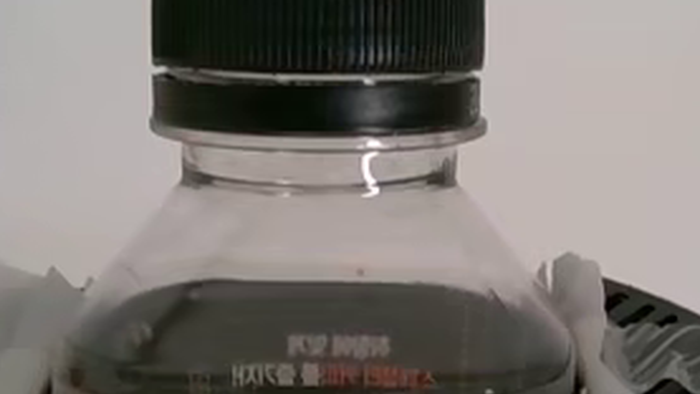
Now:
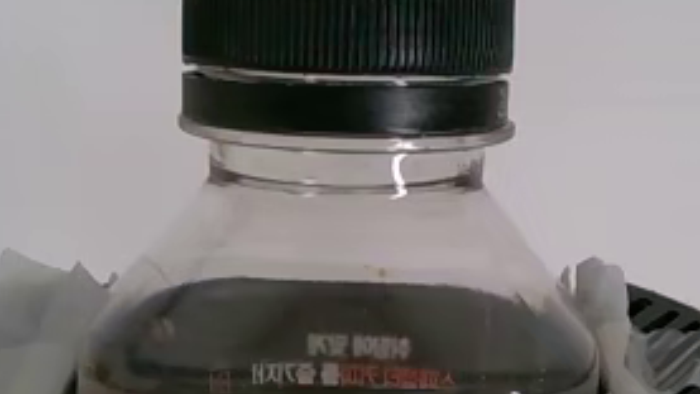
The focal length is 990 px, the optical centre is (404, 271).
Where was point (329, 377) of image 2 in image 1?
moved
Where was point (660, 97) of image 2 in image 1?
out of view
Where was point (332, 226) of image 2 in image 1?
moved
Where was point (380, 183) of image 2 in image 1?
moved
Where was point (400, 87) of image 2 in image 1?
moved
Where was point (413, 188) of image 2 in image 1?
moved
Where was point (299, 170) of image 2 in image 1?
moved
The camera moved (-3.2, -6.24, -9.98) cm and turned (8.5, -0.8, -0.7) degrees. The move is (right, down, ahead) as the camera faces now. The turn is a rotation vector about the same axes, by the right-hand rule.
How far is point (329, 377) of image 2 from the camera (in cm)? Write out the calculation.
Match in image 1: it moved, so can't triangulate
Estimated depth ≈ 9.2 cm
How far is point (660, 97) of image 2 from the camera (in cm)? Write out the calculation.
Match in image 1: out of view, so can't triangulate
Estimated depth ≈ 51.9 cm
